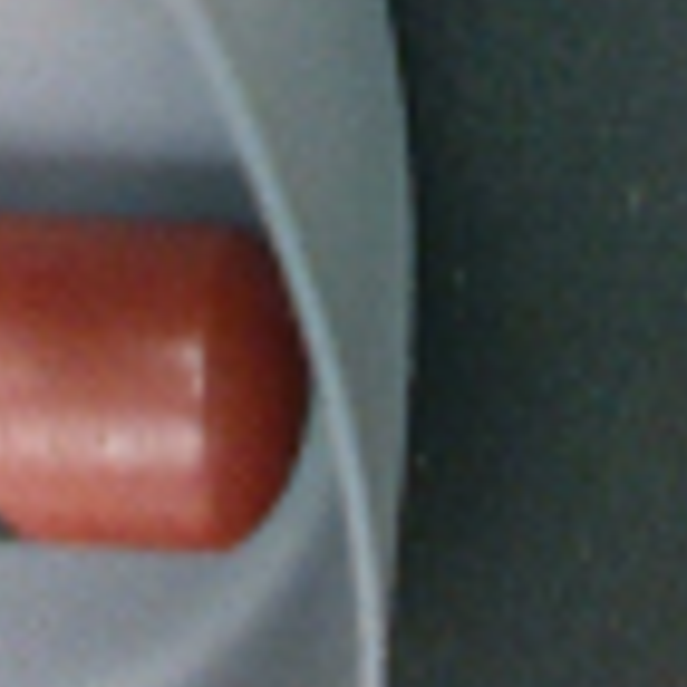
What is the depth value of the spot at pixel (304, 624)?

approx. 4.2 inches

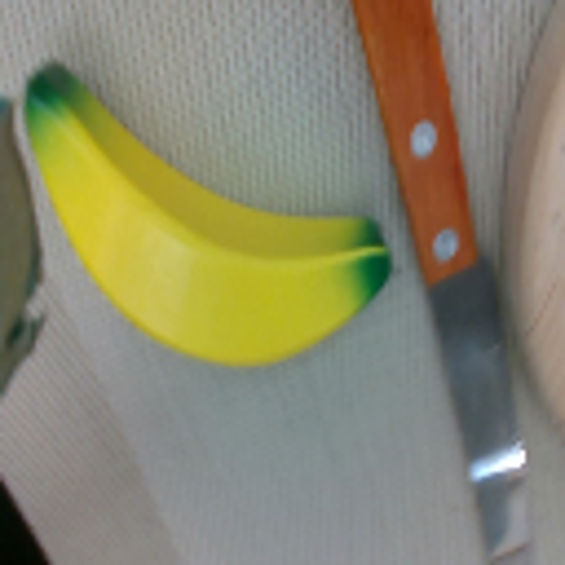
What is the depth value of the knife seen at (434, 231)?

approx. 5.6 inches

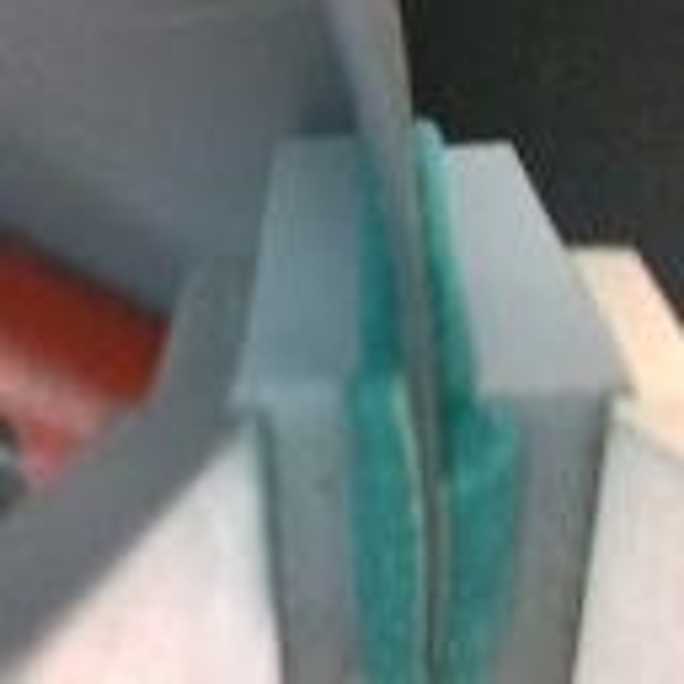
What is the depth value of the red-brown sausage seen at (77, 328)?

approx. 5.0 inches

